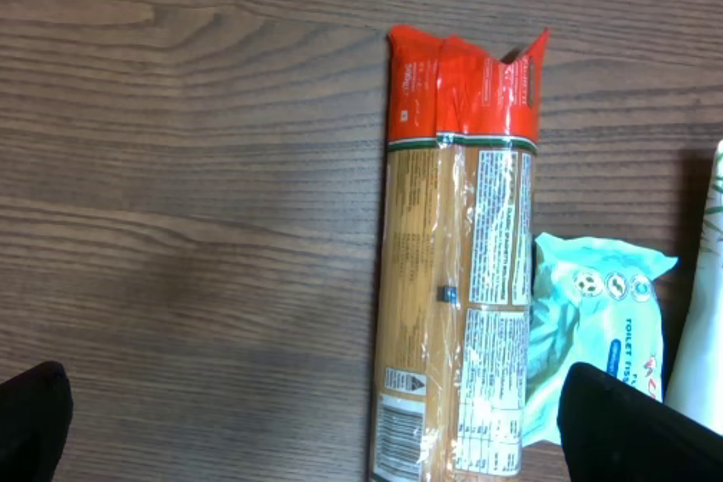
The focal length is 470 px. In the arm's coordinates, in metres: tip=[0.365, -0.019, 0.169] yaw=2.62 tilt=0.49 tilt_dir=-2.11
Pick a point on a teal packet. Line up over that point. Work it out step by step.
Teal packet: at (597, 319)
Where the gripper would land: (301, 293)
Gap right in the image ≈ 0.154 m
Gap up in the image ≈ -0.009 m
Image right, in the arm's axes = (cos(yaw), sin(yaw)) = (cos(2.62), sin(2.62)) = (-0.867, 0.498)
Image up, in the arm's axes = (-sin(yaw), cos(yaw)) = (-0.498, -0.867)
Move = gap right × image right + gap up × image up = 0.154 × (-0.867, 0.498) + (-0.009) × (-0.498, -0.867) = (-0.129, 0.084) m
Goal = tip + move = (0.365, -0.019) + (-0.129, 0.084) = (0.236, 0.065) m
Length of the move = √((-0.129)² + 0.084²) = 0.154 m
Lined up before moving (within 0.02 m)? 0.154 ≥ 0.02, so no
